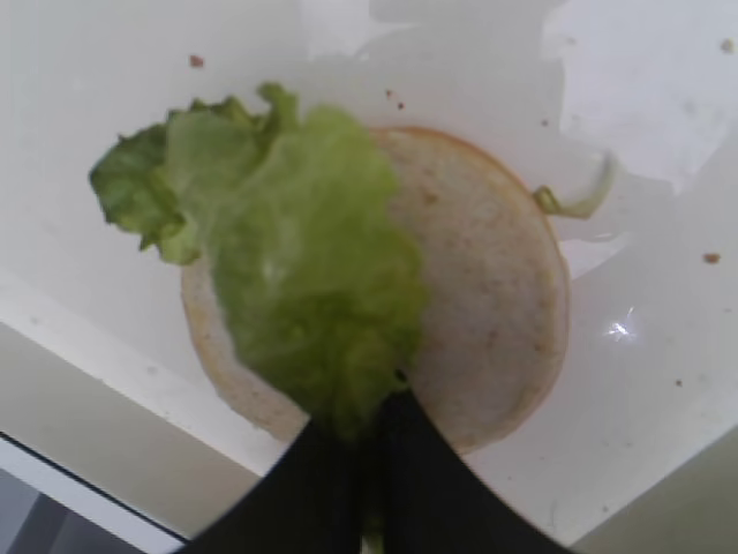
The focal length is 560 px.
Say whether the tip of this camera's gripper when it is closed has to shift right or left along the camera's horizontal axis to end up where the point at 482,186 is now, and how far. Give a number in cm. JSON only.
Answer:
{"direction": "right", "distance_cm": 2.3}

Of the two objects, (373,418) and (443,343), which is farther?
(443,343)

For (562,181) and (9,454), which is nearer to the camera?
(562,181)

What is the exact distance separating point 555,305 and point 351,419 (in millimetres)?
56

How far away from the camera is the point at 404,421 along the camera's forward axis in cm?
9.3

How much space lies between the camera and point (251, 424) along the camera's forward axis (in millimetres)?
169

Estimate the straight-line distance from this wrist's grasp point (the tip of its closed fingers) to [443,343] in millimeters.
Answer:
25

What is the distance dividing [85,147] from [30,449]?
83 mm

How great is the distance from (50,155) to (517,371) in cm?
12.6

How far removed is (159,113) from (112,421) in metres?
0.09

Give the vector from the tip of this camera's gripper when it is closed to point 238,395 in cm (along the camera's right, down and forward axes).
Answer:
(-3.5, 0.3, 2.9)

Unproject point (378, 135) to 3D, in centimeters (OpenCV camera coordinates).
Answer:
(0.1, -2.6, 11.7)

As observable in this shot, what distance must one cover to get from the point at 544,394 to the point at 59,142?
13.3 cm

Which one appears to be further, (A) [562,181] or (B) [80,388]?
(B) [80,388]

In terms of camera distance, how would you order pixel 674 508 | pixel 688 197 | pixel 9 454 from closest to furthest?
pixel 688 197
pixel 674 508
pixel 9 454

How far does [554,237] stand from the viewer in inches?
4.84

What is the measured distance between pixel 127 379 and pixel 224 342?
0.05 m

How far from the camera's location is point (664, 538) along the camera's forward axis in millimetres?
148

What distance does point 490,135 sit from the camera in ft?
0.40

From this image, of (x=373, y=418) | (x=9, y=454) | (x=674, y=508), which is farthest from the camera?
(x=9, y=454)

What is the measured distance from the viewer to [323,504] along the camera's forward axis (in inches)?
2.79

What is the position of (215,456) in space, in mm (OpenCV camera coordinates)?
(-49, 61, 175)

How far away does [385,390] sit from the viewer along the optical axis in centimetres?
10.4

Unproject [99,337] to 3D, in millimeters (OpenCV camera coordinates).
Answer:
(-79, 23, 164)

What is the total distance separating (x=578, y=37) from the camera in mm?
112

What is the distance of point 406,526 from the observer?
6.9 cm

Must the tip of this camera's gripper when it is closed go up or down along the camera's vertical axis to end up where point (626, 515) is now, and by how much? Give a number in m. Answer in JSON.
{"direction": "down", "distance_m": 0.039}
